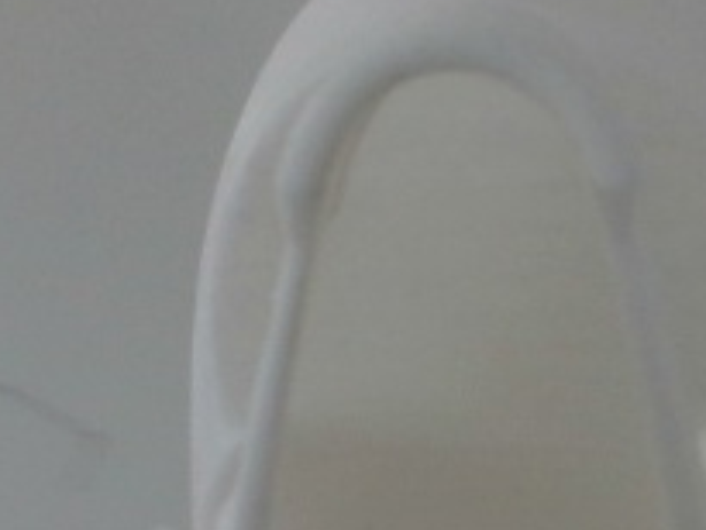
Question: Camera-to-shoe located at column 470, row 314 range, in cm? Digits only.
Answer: 18.7

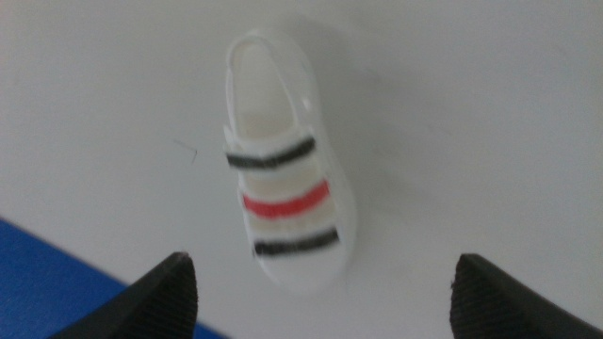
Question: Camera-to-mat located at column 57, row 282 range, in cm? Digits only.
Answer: 25.1

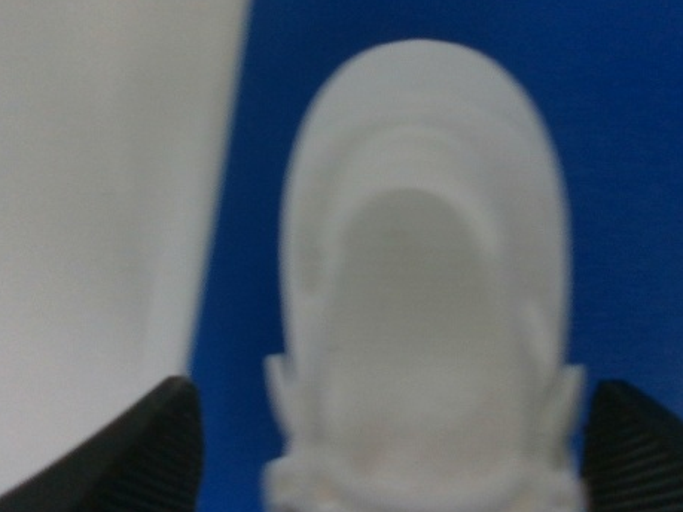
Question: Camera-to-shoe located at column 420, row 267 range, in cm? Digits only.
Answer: 13.2

